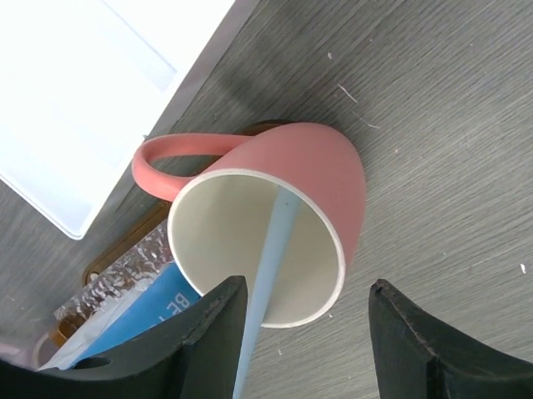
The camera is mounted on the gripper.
(1) How far ahead of your fingertips is the pink mug at <299, 156>, counting only the way the gripper faces? Roughly is fine. Reply in plain English.
Solution: In the gripper's forward direction, the gap from the tips to the pink mug at <299, 156> measures 6 cm.
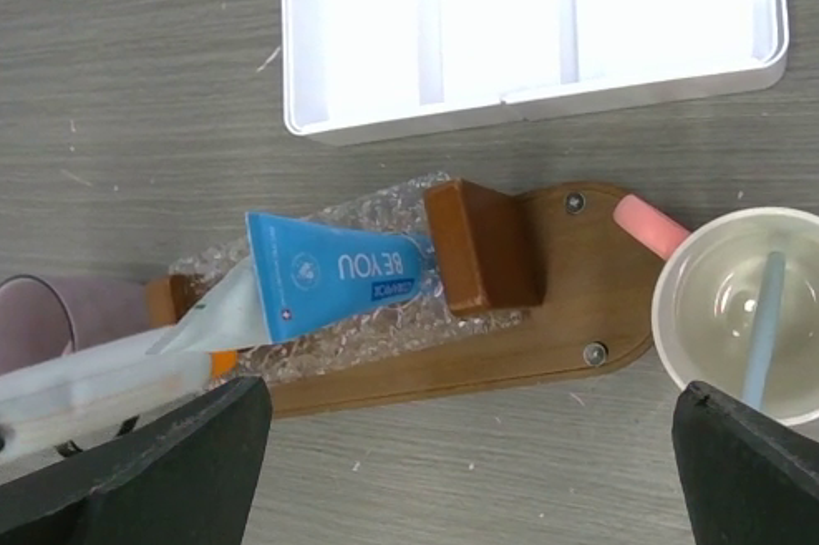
(2) How far ahead of your fingertips is the mauve cup at <50, 317>, counting only the way the gripper faces? Roughly is fine. Reply in plain English.
Solution: In the gripper's forward direction, the gap from the tips to the mauve cup at <50, 317> measures 21 cm.
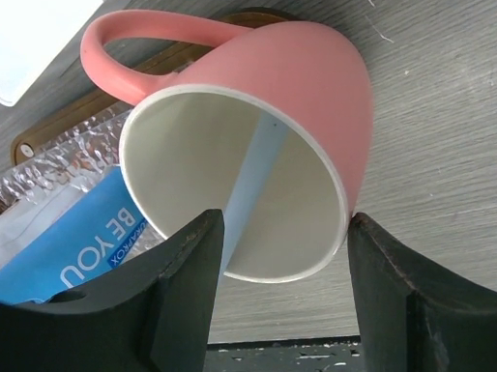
(3) How far ahead of your fingertips is the pink mug at <282, 69>, counting only the way the gripper faces? Roughly is fine. Reply in plain English.
Solution: In the gripper's forward direction, the gap from the tips to the pink mug at <282, 69> measures 3 cm.
